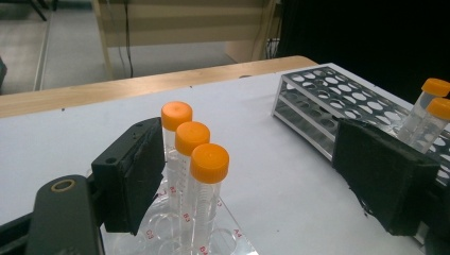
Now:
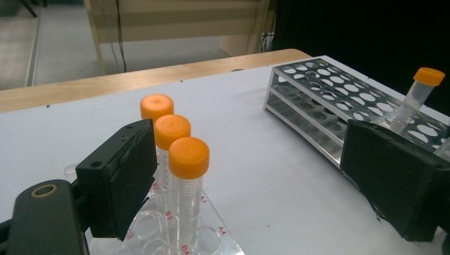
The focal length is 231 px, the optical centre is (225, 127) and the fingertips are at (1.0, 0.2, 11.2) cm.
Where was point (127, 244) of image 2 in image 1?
[147, 245]
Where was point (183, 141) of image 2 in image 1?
[204, 148]
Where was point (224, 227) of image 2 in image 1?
[239, 230]
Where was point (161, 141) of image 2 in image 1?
[182, 147]
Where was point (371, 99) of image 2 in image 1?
[379, 107]
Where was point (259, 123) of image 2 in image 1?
[268, 130]
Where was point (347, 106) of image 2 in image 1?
[355, 115]
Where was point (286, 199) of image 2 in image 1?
[294, 204]
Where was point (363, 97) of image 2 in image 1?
[371, 105]
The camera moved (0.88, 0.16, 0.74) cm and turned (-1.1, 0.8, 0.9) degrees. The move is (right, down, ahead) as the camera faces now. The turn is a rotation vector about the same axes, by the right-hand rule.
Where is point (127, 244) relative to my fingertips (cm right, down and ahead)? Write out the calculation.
In image 1: (147, 245)
Lens distortion: small
Without the rotation = (147, 245) rotated by (1.1, -0.8, -0.9) degrees = (146, 241)
Disparity in x = 146 − 127 = 19 px
Pixels from centre = 146 − 225 = -79 px
Depth = (focal length × move right − pixels from centre × move ahead) ÷ disparity = (231 × 0.88 − (-79) × 0.74) ÷ 19 = (203.28 − (-58.46)) ÷ 19 = 261.74 ÷ 19 = 13.8 cm
Right of the camera = (x − centre x) × depth ÷ focal length = (127 − 225) × 13.8 ÷ 231 = -5.9 cm
Down from the camera = (y − centre y) × depth ÷ focal length = (244 − 127) × 13.8 ÷ 231 = 7.0 cm
Offset = (right, down, depth) − fingertips = (-5.9, 7.0, 13.8) − (1.0, 0.2, 11.2) = (-6.9, 6.8, 2.6) cm
Would closing now pinch that exact spot? no
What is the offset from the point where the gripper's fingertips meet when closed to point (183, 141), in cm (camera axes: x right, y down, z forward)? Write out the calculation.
In image 1: (204, 148)
Lens distortion: small
Without the rotation = (204, 148) rotated by (1.1, -0.8, -0.9) degrees = (201, 144)
Disparity in x = 201 − 183 = 18 px
Pixels from centre = 201 − 225 = -24 px
Depth = (focal length × move right − pixels from centre × move ahead) ÷ disparity = (231 × 0.88 − (-24) × 0.74) ÷ 18 = (203.28 − (-17.76)) ÷ 18 = 221.04 ÷ 18 = 12.3 cm
Right of the camera = (x − centre x) × depth ÷ focal length = (183 − 225) × 12.3 ÷ 231 = -2.2 cm
Down from the camera = (y − centre y) × depth ÷ focal length = (141 − 127) × 12.3 ÷ 231 = 0.7 cm
Offset = (right, down, depth) − fingertips = (-2.2, 0.7, 12.3) − (1.0, 0.2, 11.2) = (-3.2, 0.5, 1.1) cm
Would closing now pinch that exact spot? maybe
